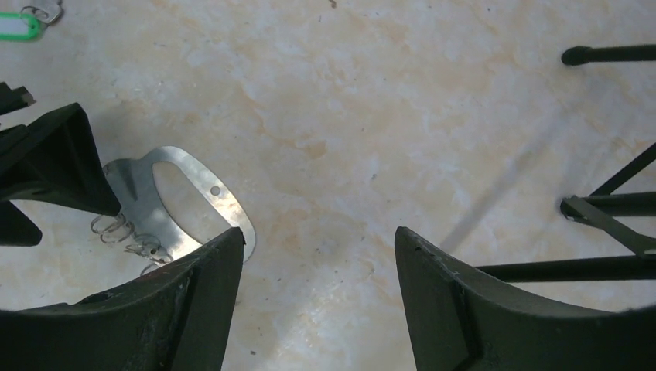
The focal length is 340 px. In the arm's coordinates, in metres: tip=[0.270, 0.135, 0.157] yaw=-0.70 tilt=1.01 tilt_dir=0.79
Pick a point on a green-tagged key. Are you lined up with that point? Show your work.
Green-tagged key: pixel (19, 25)
Spot straight below the gripper: (300, 234)
Error right in the image ≈ -0.237 m
Error up in the image ≈ 0.173 m
Image right, in the arm's axes = (cos(yaw), sin(yaw)) = (cos(-0.70), sin(-0.70)) = (0.765, -0.644)
Image up, in the arm's axes = (-sin(yaw), cos(yaw)) = (0.644, 0.765)
Move = error right × image right + error up × image up = -0.237 × (0.765, -0.644) + 0.173 × (0.644, 0.765) = (-0.070, 0.285) m
New position = tip + move = (0.270, 0.135) + (-0.070, 0.285) = (0.200, 0.420) m
Distance to move = √((-0.070)² + 0.285²) = 0.293 m
Lined up (within 0.02 m)? 0.293 ≥ 0.02, so no
